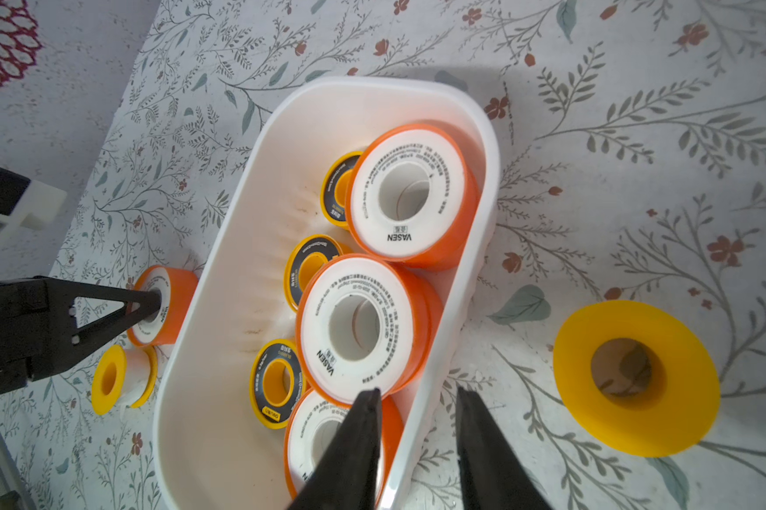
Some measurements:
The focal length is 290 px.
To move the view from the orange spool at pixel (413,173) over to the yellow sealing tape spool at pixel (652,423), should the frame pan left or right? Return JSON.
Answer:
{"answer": "right"}
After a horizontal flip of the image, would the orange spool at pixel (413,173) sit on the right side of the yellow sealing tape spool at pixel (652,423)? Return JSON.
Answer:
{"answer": "yes"}
